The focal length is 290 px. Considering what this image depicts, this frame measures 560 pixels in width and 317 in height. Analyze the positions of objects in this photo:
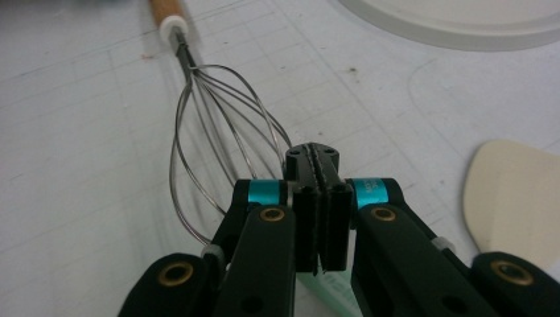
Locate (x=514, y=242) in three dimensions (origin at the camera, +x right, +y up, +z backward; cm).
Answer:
(10.1, -3.6, -12.2)

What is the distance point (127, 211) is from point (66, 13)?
186mm

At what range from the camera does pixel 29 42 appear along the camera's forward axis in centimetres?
20.7

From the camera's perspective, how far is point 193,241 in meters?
0.130

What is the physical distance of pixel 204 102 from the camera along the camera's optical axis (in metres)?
0.171

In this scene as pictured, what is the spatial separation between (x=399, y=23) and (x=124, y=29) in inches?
7.61

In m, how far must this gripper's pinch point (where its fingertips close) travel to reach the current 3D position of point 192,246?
0.061

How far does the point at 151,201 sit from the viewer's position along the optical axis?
14.1 centimetres

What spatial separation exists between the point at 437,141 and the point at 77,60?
23.4cm

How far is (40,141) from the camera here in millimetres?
162

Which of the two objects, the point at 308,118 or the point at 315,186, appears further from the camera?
the point at 308,118

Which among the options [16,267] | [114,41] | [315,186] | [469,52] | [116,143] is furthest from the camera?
[114,41]

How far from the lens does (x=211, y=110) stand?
16.8 cm

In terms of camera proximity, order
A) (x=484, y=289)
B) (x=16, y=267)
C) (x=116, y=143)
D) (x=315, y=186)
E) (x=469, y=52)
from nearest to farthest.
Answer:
(x=484, y=289), (x=315, y=186), (x=16, y=267), (x=116, y=143), (x=469, y=52)

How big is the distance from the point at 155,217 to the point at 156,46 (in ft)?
0.407

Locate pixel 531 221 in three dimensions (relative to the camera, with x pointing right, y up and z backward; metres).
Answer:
(0.111, -0.028, -0.127)

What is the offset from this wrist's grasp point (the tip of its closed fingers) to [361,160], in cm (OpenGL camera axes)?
(3.2, 0.5, -3.5)

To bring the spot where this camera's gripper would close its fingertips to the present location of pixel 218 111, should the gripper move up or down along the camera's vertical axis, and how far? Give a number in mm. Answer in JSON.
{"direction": "up", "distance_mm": 33}

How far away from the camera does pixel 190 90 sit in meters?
0.174

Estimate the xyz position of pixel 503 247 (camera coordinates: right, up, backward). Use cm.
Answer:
(9.5, -3.8, -12.1)

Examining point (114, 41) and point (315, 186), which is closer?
point (315, 186)

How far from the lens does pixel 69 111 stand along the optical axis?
17.2 centimetres

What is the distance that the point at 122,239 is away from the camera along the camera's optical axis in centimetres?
13.2

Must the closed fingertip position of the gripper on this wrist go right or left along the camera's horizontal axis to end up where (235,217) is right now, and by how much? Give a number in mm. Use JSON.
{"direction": "left", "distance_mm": 21}

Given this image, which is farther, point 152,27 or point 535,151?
point 152,27

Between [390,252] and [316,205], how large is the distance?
0.025m

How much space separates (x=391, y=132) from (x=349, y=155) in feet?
0.090
